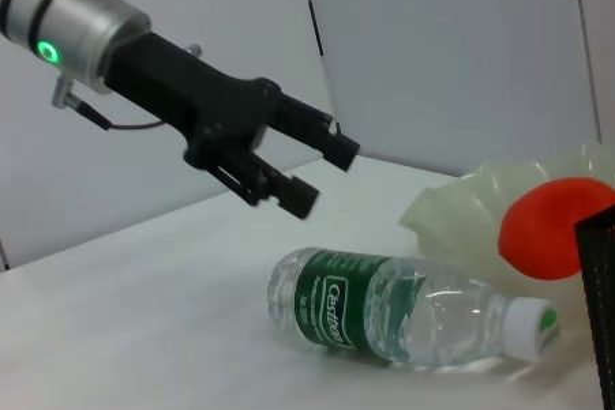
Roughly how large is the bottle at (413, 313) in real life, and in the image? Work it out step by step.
Real size ≈ 18.0 cm
Edge pixels: (268, 291), (556, 336)
Size in pixels = √((556 - 268)² + (336 - 291)²) = 291 px
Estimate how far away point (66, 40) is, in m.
0.457
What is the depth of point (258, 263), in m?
0.710
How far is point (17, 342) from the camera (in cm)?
65.9
